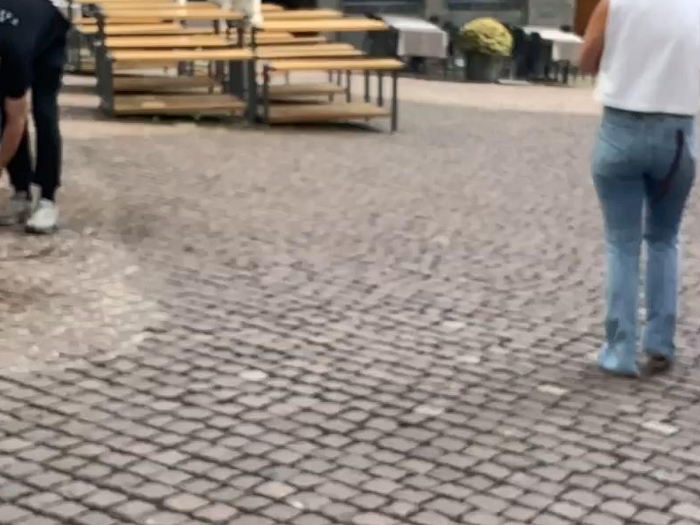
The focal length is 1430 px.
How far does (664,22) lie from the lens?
4.73 metres

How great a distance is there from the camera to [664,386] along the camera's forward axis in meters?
4.87

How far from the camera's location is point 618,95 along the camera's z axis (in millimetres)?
4823

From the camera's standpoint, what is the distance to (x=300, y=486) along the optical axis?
12.2 ft
